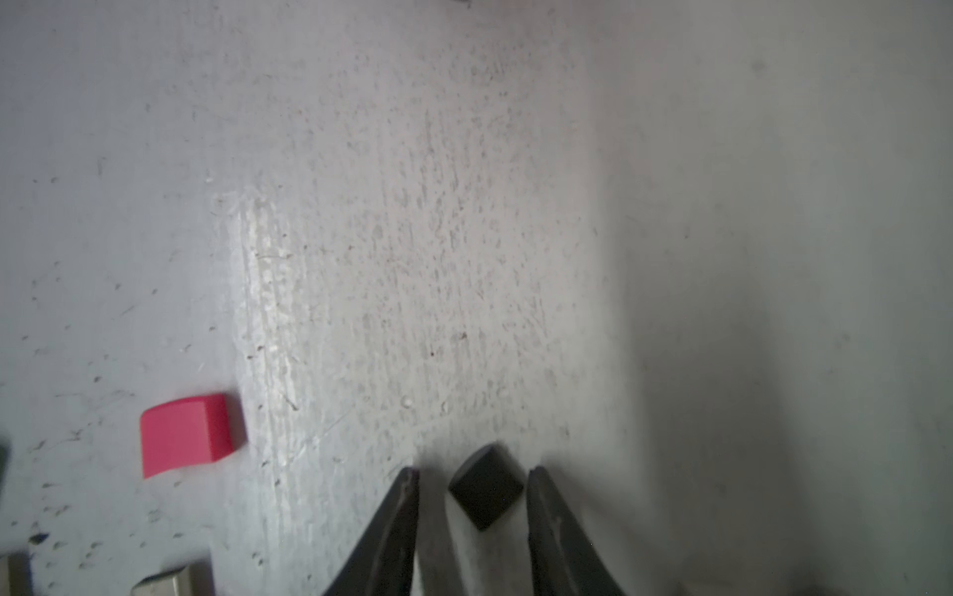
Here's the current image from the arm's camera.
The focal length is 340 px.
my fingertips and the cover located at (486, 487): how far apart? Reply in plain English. Straight-line range from the fingertips to the cover located at (486, 487): 0.3 cm.
